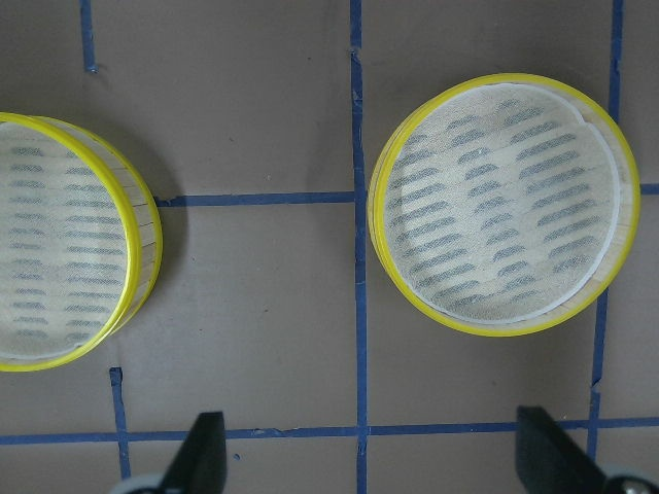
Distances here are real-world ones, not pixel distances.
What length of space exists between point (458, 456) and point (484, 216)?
0.255 meters

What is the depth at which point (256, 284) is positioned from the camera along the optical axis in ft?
1.535

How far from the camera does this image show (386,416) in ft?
1.608

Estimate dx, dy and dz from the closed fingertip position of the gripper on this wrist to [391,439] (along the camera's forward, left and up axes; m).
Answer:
(0.335, -0.047, -0.144)

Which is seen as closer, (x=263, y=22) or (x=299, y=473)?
(x=263, y=22)

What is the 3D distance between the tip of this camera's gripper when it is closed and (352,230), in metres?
0.312

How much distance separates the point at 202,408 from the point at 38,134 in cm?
30.0

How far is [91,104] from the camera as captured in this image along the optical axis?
43.9 centimetres

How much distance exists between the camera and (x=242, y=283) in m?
0.468

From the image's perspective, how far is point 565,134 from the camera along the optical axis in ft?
1.376

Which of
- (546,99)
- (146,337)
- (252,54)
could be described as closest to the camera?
(546,99)

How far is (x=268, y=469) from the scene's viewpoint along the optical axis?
1.633 feet

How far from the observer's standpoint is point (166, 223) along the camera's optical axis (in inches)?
18.00

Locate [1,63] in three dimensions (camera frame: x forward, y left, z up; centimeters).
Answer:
(43.2, 30.6, 16.5)

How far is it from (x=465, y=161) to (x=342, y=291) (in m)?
0.170

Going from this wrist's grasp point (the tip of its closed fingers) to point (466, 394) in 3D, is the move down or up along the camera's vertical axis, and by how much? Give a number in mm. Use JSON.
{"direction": "down", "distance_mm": 95}

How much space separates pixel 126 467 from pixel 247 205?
1.002 feet

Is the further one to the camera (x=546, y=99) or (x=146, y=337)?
(x=146, y=337)

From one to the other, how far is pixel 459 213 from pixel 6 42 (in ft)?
1.449

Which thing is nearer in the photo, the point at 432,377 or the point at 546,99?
the point at 546,99

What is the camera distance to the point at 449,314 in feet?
1.437

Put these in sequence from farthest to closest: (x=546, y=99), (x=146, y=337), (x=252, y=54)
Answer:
(x=146, y=337) > (x=252, y=54) > (x=546, y=99)

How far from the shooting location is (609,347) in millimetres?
482

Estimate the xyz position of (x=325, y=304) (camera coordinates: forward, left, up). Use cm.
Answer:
(47.2, 1.0, -6.0)

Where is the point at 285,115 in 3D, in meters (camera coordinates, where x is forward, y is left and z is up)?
(0.444, 0.047, 0.119)

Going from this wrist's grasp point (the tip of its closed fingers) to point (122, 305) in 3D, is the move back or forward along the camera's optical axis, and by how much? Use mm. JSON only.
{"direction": "forward", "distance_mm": 239}

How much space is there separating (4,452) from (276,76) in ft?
1.557
